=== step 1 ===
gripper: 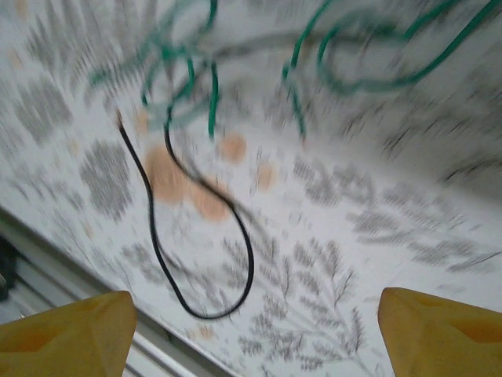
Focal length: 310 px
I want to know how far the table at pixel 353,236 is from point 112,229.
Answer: 7.3 inches
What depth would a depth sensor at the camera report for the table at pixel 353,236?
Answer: 6.5 inches
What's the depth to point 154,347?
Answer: 9.8 inches
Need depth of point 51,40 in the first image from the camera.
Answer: 9.4 inches
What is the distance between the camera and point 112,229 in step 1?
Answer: 9.7 inches
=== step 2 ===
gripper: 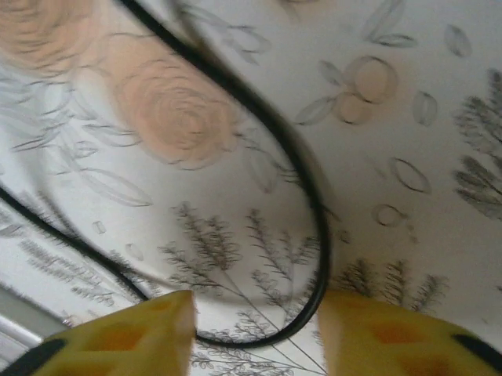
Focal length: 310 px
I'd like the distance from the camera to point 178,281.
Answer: 3.9 inches
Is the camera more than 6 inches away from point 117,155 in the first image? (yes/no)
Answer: Yes
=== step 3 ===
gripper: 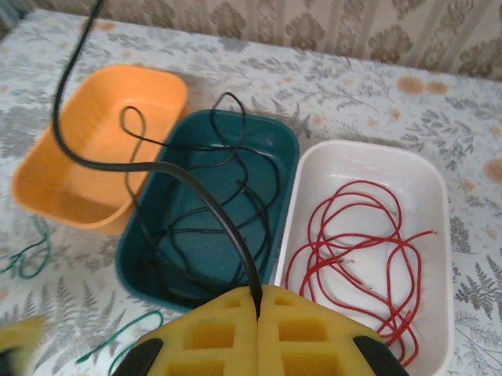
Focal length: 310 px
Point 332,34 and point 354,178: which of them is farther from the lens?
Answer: Point 332,34
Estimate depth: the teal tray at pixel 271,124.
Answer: 15.2 inches
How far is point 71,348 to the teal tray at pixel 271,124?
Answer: 13.7 inches
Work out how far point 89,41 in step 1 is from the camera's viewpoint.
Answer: 8.7 inches
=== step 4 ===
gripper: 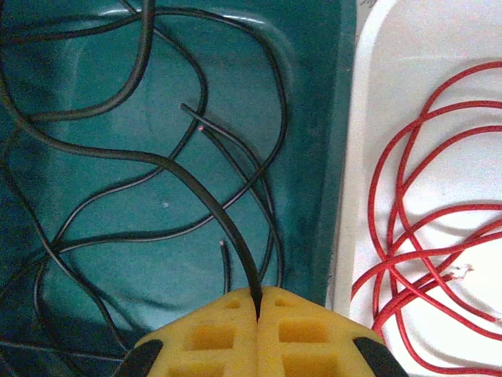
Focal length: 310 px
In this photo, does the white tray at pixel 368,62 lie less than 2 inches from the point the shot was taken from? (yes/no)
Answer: No
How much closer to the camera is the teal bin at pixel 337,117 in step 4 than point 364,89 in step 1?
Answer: 1.8 inches
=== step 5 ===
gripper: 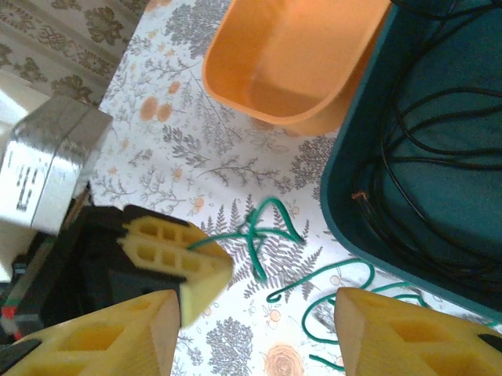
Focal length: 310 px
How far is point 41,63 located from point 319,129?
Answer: 20.6 inches
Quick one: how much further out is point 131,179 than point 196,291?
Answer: 11.5 inches
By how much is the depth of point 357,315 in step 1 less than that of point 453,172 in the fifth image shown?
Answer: 2.3 inches
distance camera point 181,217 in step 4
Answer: 6.8 inches
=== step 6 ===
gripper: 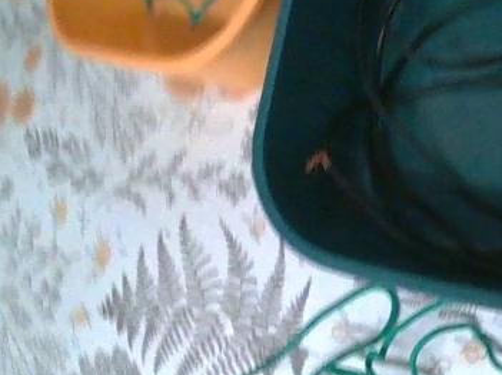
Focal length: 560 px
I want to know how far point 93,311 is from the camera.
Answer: 14.4 inches
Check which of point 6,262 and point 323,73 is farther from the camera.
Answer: Point 6,262
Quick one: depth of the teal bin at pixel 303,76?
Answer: 9.3 inches
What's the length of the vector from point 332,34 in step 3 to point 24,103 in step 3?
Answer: 21.1 inches
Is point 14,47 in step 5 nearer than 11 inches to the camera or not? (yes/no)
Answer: No
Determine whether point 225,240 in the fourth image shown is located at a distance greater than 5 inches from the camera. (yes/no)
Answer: Yes
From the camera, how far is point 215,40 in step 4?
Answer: 6.7 inches
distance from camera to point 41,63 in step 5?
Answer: 20.8 inches
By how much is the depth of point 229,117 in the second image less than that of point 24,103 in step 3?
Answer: 17.7 inches
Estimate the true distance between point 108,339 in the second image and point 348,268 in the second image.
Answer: 2.4 inches
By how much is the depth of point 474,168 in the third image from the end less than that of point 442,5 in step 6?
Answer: 3.5 inches
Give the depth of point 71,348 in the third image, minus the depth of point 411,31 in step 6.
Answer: 3.2 inches
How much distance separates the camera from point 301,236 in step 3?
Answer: 14.7 inches
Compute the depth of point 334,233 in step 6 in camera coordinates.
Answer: 8.7 inches
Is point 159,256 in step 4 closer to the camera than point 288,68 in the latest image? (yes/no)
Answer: Yes
